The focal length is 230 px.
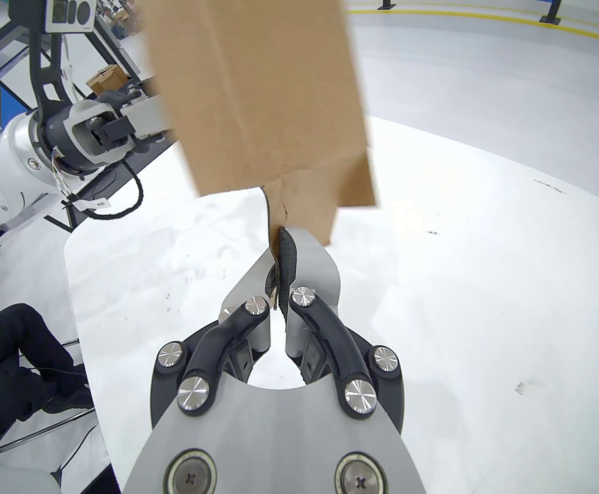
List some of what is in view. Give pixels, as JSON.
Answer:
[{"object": "carton", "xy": [261, 92]}]

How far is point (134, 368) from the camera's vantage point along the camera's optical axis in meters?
0.280

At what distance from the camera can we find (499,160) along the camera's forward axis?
267 millimetres

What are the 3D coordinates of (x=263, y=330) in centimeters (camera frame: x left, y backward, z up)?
(1.0, -8.3, -3.5)

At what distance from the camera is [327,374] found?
68 mm

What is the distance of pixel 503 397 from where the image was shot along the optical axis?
0.540 feet

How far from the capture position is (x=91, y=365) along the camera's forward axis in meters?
0.300

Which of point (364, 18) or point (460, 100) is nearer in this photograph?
point (460, 100)

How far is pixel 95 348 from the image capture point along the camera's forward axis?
1.028 feet

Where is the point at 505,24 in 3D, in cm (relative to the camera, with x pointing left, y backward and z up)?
(-172.9, -150.1, 167.5)

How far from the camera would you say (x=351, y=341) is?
0.071 m

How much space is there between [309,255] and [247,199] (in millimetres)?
296

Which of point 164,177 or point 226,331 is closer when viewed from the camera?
point 226,331

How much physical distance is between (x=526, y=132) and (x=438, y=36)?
1250 millimetres

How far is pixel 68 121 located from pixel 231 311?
0.202 meters

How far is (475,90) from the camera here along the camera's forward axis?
1268 millimetres

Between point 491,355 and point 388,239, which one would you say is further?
point 388,239

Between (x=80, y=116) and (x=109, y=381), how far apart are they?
317 mm
